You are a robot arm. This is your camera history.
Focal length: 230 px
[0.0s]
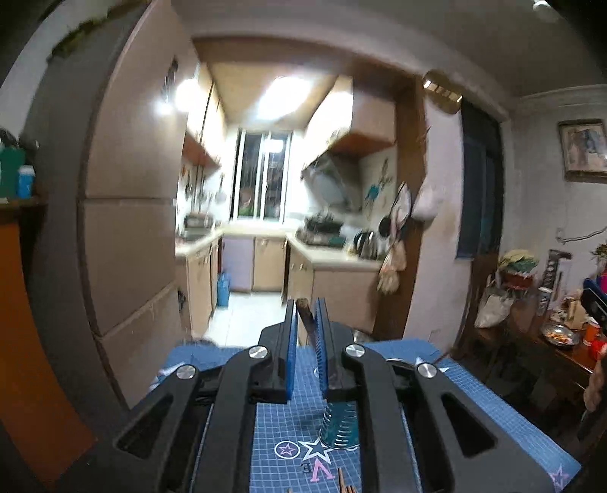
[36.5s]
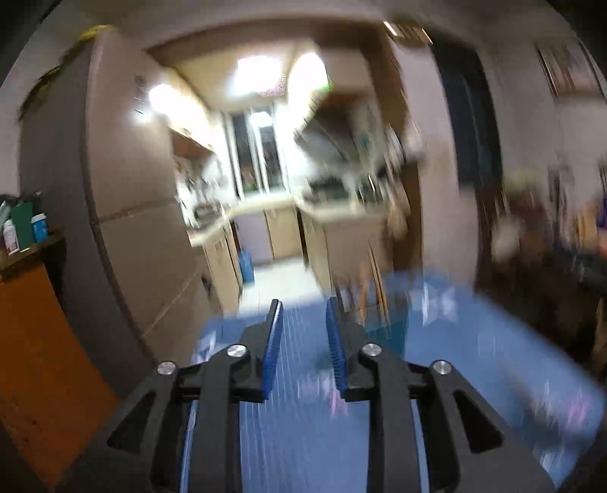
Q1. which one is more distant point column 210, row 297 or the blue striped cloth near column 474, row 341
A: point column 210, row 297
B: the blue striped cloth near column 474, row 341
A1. A: point column 210, row 297

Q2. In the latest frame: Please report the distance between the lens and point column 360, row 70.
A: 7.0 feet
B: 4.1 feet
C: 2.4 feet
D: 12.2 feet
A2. B: 4.1 feet

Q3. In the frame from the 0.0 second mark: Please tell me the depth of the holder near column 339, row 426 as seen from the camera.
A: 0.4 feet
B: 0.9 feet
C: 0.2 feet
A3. B: 0.9 feet

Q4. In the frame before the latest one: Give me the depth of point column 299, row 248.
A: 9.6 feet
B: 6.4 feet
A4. B: 6.4 feet

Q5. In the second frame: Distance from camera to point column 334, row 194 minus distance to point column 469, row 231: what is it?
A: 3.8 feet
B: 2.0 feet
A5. B: 2.0 feet

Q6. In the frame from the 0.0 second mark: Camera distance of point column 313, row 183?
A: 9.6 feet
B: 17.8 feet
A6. A: 9.6 feet

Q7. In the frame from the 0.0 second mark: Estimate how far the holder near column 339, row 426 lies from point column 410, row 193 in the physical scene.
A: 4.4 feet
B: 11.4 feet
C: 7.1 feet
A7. A: 4.4 feet

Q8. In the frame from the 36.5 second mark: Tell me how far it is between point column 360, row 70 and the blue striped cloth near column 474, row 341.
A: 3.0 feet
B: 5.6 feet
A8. B: 5.6 feet

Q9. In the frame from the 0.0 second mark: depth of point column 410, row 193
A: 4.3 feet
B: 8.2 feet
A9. A: 4.3 feet

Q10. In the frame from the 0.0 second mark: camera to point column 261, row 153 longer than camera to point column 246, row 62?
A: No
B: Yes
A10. B: Yes

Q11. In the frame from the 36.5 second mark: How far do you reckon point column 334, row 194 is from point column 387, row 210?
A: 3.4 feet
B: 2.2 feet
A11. B: 2.2 feet

